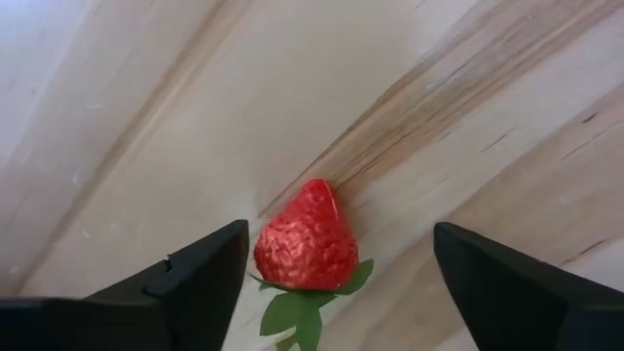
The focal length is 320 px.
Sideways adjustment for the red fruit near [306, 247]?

left 12mm

